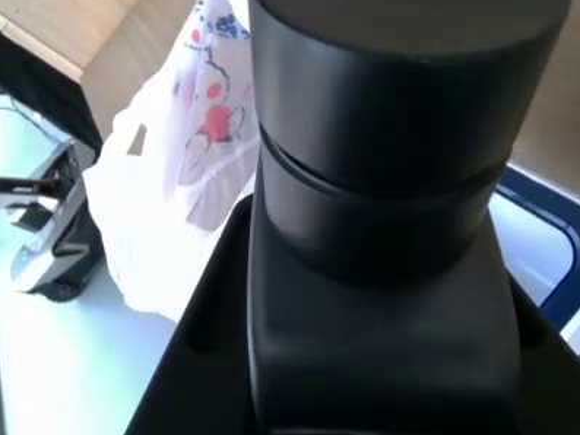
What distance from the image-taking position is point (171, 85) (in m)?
0.412

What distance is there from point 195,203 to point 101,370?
153.1cm

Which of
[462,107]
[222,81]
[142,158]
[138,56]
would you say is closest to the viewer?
[462,107]

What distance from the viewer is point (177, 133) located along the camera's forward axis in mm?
402

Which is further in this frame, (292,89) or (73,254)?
(73,254)

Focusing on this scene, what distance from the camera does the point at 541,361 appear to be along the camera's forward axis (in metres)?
0.078

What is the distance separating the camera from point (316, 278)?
7.2 centimetres

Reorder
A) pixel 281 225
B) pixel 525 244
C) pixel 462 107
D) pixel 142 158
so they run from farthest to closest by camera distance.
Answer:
pixel 142 158 > pixel 525 244 > pixel 281 225 > pixel 462 107

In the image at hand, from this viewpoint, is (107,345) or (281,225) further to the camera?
(107,345)

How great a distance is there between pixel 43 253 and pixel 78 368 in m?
0.454

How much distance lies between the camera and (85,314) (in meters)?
1.910

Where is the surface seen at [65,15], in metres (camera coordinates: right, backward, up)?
(-0.316, -0.681, 0.284)

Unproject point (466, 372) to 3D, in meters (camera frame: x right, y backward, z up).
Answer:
(0.025, -0.065, -0.022)

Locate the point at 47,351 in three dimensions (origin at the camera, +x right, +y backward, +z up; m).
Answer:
(-1.006, -1.979, -0.556)

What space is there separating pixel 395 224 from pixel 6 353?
8.423ft

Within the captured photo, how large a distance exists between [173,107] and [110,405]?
4.886 ft

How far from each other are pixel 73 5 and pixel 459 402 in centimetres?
76.5

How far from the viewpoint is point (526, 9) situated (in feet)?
0.163

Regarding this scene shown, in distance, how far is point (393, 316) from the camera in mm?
68

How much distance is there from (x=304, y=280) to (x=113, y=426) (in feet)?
5.659

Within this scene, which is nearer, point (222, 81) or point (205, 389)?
point (205, 389)

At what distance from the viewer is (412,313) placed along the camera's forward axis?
2.70 inches

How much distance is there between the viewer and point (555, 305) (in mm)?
176
